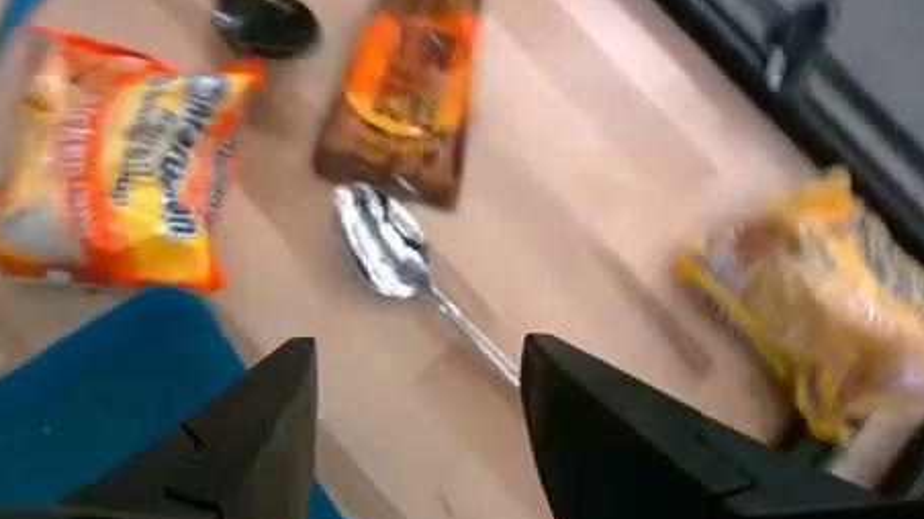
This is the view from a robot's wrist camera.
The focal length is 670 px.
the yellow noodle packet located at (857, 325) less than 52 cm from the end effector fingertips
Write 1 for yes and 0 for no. 1
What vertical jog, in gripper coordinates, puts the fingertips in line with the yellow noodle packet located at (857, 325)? 7.9 cm down
